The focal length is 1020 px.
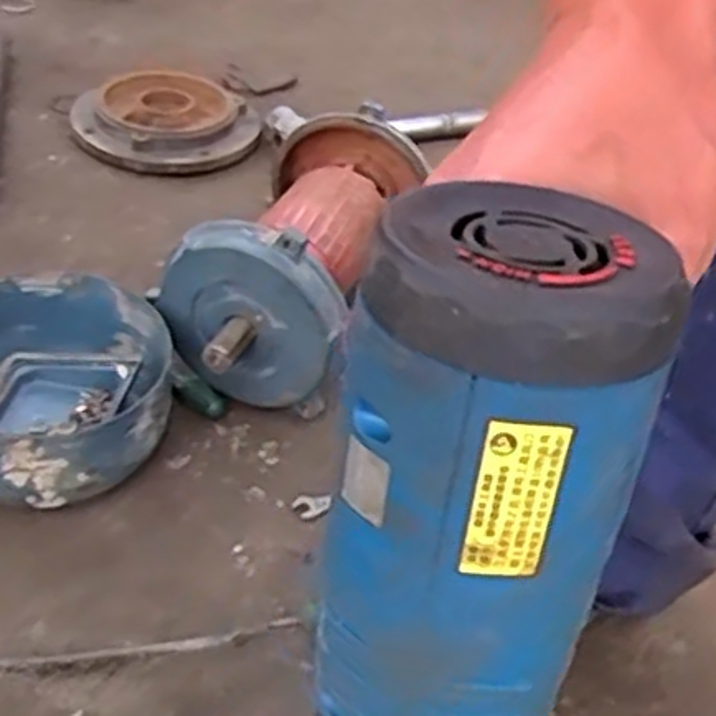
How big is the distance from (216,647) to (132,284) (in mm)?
508

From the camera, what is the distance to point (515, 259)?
21.9 centimetres

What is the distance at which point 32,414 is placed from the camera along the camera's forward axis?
85.4 centimetres

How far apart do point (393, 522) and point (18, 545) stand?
2.120ft

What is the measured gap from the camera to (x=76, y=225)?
1.15m

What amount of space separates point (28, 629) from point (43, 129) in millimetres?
779

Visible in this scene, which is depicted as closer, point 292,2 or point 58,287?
point 58,287

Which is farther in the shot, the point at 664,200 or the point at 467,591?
the point at 664,200

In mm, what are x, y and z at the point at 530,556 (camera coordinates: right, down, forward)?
(38, 44, 227)

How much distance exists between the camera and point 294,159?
1080 mm

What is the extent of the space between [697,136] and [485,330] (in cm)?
11.1

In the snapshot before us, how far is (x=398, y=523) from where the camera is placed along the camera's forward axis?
0.759ft

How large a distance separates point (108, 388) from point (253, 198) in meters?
0.44

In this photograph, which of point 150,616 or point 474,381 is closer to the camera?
point 474,381

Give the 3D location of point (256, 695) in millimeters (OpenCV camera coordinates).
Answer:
(-72, 238, 714)

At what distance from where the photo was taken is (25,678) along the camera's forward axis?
69.6cm

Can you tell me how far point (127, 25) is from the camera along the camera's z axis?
1599mm

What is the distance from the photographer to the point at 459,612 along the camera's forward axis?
0.23 m

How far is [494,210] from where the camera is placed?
0.789 ft

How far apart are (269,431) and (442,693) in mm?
697

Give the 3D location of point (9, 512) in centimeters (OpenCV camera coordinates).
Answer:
(-28.6, 12.6, 82.2)

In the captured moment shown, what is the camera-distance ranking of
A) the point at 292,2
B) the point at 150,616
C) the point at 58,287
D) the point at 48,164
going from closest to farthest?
1. the point at 150,616
2. the point at 58,287
3. the point at 48,164
4. the point at 292,2

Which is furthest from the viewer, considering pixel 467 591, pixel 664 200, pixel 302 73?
pixel 302 73
